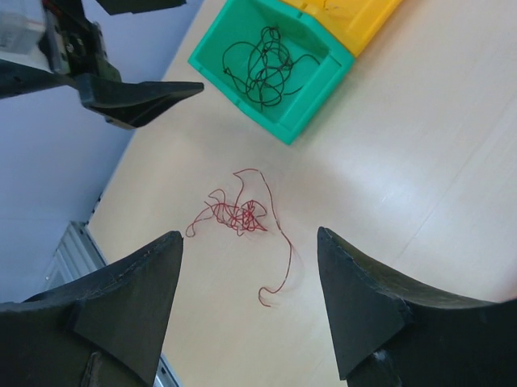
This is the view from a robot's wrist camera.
Robot, is the yellow bin @ <352, 20> under 19 centimetres from your finger tips?

No

Estimate the straight-line distance from the gripper tips to the green plastic bin @ <241, 20>.

approx 36.7 centimetres

